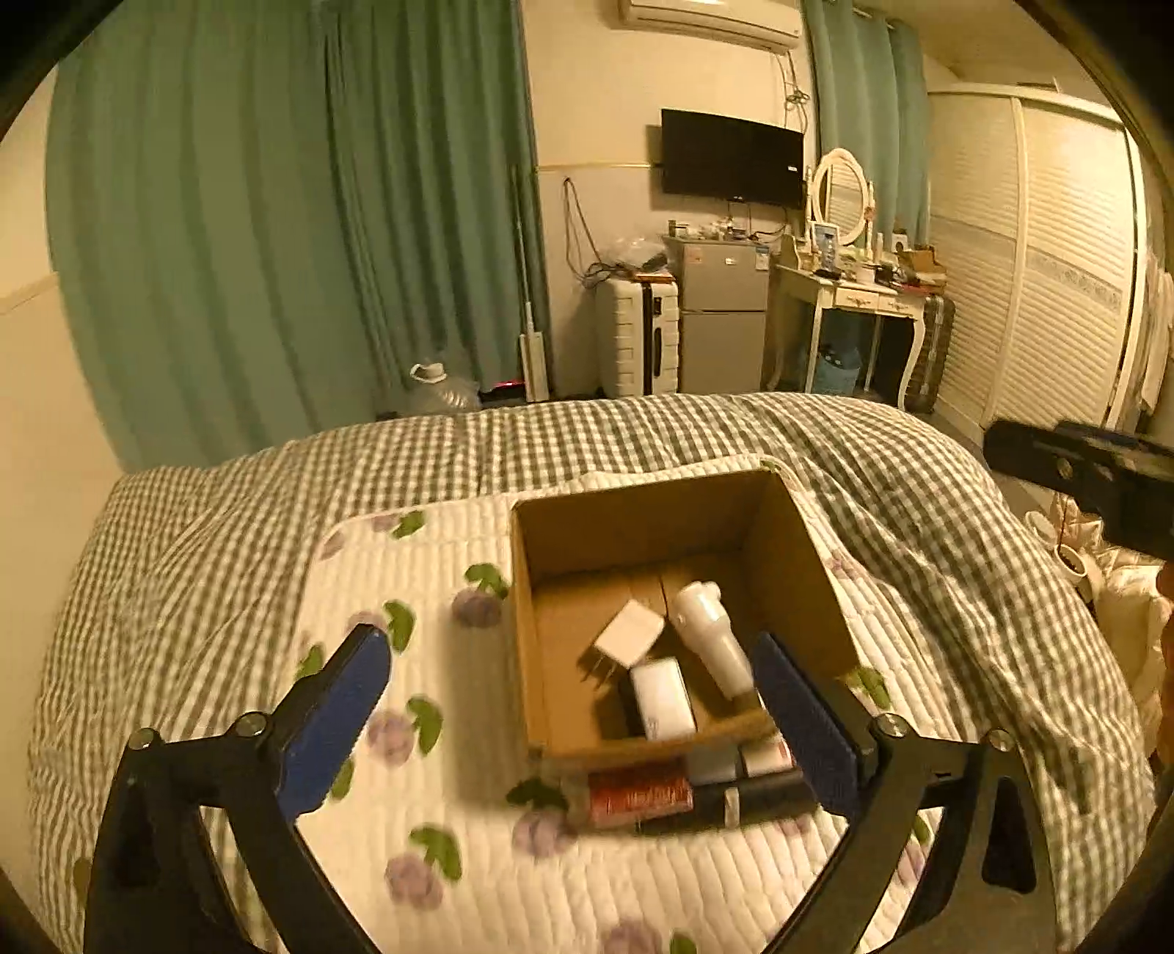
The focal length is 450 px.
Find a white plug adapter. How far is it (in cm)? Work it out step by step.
Position in the image: (629, 633)
Endpoints: (611, 620), (650, 649)
Apparent span = √((650 - 611)² + (649 - 620)²) = 49 px
Actual span ≈ 4.0 cm
Distance = focal length × actual span / apparent span = 450 × 4.0 / 49 = 36.7 cm
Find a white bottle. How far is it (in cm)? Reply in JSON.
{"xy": [710, 636], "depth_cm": 33.6}
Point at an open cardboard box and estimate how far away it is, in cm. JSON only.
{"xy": [792, 572], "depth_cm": 32.8}
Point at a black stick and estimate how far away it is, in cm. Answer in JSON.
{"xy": [763, 799], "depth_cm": 24.4}
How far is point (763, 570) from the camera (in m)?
0.380
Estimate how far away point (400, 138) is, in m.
1.493
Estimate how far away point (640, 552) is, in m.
0.407
